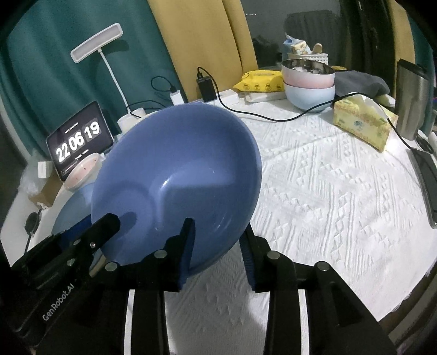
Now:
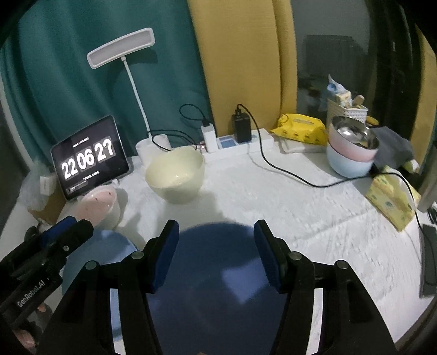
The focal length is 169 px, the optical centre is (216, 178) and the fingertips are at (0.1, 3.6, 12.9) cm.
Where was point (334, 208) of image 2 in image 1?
[297, 135]
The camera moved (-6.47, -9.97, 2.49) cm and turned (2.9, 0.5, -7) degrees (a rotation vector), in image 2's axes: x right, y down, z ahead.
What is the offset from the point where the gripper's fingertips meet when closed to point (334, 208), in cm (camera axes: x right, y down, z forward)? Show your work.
Same point in image 1: (297, 135)
Lens distortion: too large to triangulate
Depth by eye ≈ 24.9 cm
Right of the camera ≈ 21.5 cm
Down from the camera ≈ 5.5 cm
Offset = (right, down, depth) - fingertips = (21.5, 5.5, 24.9) - (0.1, 3.6, 12.9) = (21.4, 1.9, 12.0) cm
Would closing now pinch that exact spot? no
